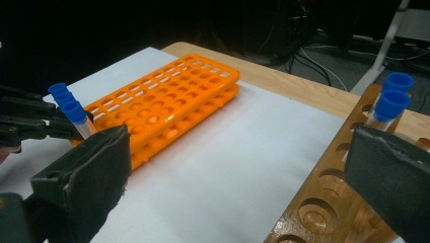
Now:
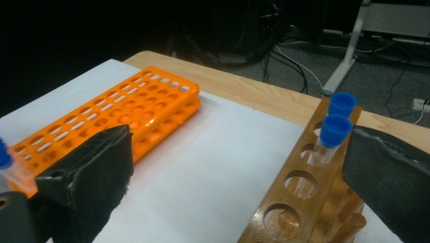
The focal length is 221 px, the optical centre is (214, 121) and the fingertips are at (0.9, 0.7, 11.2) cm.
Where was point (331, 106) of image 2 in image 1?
[386, 84]
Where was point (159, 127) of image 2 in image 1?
[201, 108]
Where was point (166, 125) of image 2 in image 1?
[207, 106]
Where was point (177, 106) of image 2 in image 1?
[219, 89]
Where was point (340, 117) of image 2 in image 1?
[397, 93]
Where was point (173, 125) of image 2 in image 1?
[214, 107]
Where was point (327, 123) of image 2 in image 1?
[385, 96]
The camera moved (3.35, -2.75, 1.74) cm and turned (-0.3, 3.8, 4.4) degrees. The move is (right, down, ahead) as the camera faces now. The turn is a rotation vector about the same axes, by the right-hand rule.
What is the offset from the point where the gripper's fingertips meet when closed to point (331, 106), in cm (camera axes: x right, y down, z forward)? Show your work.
Match in image 1: (386, 84)
Lens distortion: small
Without the rotation = (386, 84) rotated by (0.3, -3.8, -4.4) degrees = (361, 73)
Parallax in y = 73 - 106 = -33 px
Pixels from centre = 73 - 121 = -48 px
Depth = (focal length * move down - pixels from centre * move ahead) / parallax = (221 * (-2.75) - (-48) * 1.74) / (-33) = (-607.75 - (-83.52)) / (-33) = -524.23 / (-33) = 15.9 cm
Right of the camera = (x - centre x) * depth / focal length = (331 - 214) * 15.9 / 221 = 8.4 cm
Down from the camera = (y - centre y) * depth / focal length = (106 - 121) * 15.9 / 221 = -1.1 cm
From the fingertips = (right, down, depth) - fingertips = (8.4, -1.1, 15.9) - (0.9, 0.7, 11.2) = (7.5, -1.8, 4.7) cm
Between the fingers? no
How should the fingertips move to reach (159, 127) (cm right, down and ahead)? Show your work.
Match in image 1: (201, 108)
Lens distortion: small
Without the rotation = (201, 108) rotated by (0.3, -3.8, -4.4) degrees = (185, 108)
Parallax in x = 185 - 159 = 26 px
Pixels from centre = 185 - 214 = -29 px
Depth = (focal length * move right - pixels from centre * move ahead) / parallax = (221 * 3.35 - (-29) * 1.74) / 26 = (740.35 - (-50.46)) / 26 = 790.81 / 26 = 30.4 cm
Right of the camera = (x - centre x) * depth / focal length = (159 - 214) * 30.4 / 221 = -7.6 cm
Down from the camera = (y - centre y) * depth / focal length = (127 - 121) * 30.4 / 221 = 0.8 cm
From the fingertips = (right, down, depth) - fingertips = (-7.6, 0.8, 30.4) - (0.9, 0.7, 11.2) = (-8.5, 0.1, 19.2) cm
Between the fingers? no
